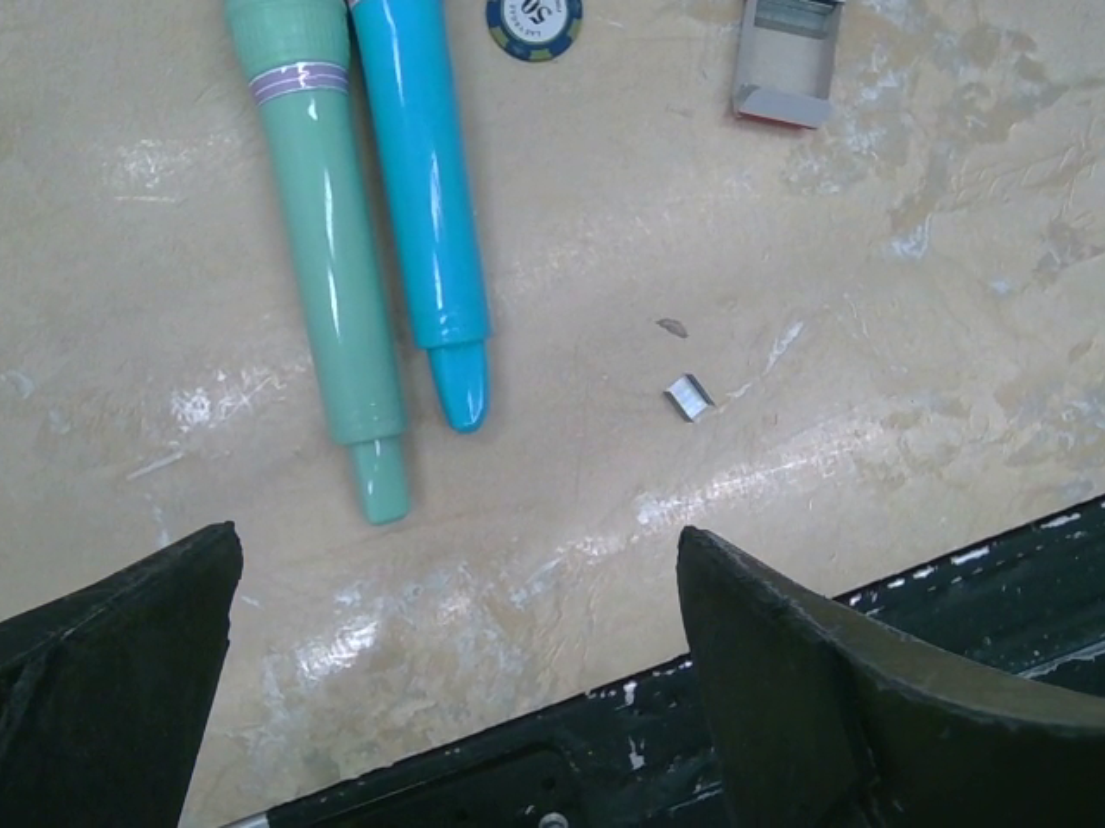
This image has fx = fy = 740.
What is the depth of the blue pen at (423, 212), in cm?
28.1
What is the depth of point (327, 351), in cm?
28.4
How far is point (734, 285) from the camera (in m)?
0.321
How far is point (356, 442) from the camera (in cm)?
29.0
